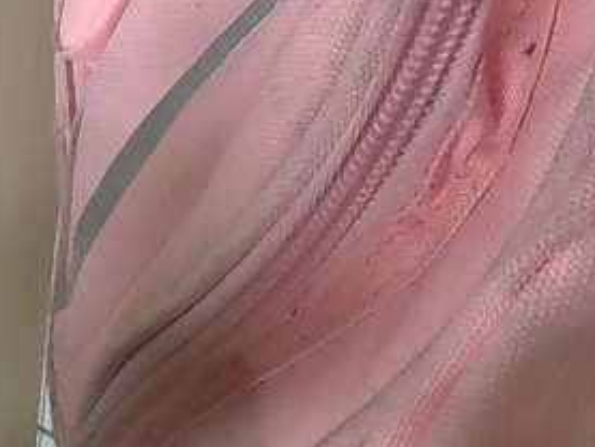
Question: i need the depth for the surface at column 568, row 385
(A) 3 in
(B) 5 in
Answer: B

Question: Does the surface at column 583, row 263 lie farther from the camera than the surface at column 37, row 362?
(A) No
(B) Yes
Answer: A

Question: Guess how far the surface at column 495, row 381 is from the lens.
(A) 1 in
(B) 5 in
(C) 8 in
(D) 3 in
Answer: B

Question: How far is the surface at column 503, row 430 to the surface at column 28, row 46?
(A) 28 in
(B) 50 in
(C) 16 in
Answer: A

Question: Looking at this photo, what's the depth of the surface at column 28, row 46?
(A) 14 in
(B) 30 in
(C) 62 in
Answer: B

